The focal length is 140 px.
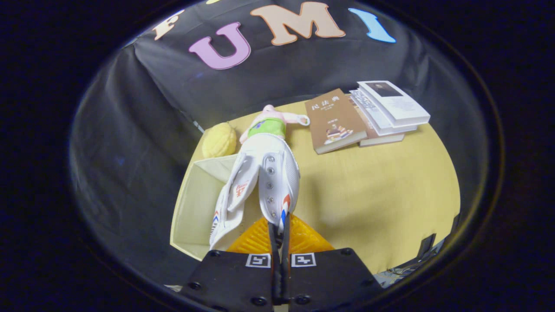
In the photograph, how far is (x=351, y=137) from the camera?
1.163 ft

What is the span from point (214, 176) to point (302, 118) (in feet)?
1.22

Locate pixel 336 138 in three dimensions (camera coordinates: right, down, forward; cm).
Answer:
(15.4, -7.3, 37.3)

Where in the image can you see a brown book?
(334, 121)

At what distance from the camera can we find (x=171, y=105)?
667 millimetres

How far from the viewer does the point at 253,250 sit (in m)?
0.08

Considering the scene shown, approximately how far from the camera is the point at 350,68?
494 millimetres

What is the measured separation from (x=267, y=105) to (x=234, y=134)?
21.0cm

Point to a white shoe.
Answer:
(260,181)

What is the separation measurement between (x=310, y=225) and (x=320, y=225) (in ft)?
0.09

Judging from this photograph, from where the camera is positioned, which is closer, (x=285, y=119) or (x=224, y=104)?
(x=285, y=119)

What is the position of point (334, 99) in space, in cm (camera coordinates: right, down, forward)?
(19.9, -26.6, 46.1)

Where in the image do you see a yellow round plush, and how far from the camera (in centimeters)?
[219, 139], 52.0 centimeters

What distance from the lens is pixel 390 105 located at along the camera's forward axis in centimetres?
30.6

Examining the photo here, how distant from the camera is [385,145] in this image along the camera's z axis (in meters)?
0.36

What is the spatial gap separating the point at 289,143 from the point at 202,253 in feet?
1.53

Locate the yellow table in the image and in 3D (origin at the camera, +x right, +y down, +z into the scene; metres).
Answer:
(377, 195), at (0.254, 0.102, 0.303)

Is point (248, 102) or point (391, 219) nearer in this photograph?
point (391, 219)

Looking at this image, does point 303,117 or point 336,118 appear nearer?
point 336,118

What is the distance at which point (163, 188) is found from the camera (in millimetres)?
592

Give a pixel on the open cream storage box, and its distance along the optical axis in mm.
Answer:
(195, 208), 326 mm

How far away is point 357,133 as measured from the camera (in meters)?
0.34
